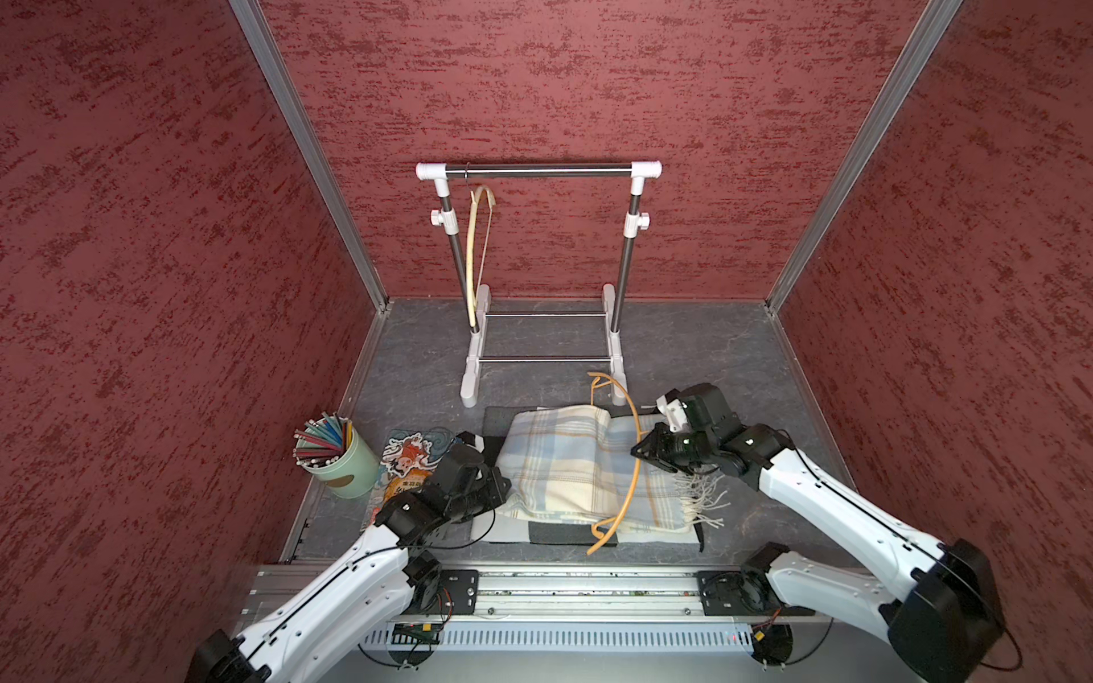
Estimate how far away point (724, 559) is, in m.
0.800
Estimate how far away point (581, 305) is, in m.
1.227
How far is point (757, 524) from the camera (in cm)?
84.2
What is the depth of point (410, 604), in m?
0.641
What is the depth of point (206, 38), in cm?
64.9
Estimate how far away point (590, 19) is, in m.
0.726
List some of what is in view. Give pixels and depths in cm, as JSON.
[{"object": "aluminium front rail", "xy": [512, 595], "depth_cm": 76.8}]
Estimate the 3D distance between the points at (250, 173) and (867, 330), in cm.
127.0
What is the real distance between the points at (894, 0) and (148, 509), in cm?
141.9
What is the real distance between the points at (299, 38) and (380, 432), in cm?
79.9
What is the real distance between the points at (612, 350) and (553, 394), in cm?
19.2
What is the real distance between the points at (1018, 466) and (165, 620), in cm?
125.9
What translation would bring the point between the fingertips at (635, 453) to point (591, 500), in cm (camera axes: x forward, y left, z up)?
-1.5, 8.6, -8.3
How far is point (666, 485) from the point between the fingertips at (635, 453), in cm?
12.6
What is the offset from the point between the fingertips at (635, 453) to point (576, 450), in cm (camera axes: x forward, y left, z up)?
7.3, 10.9, -1.3
